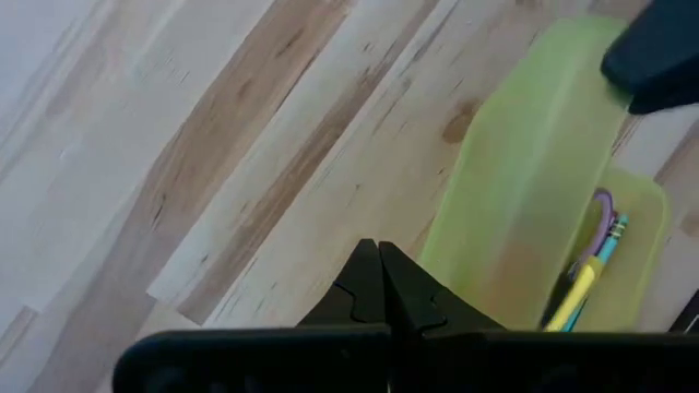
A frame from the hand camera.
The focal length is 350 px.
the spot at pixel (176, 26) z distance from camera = 22.4 centimeters
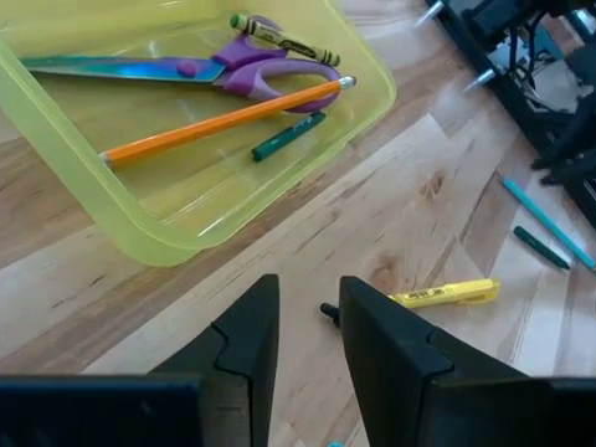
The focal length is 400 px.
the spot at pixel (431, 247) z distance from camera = 29.3 centimeters
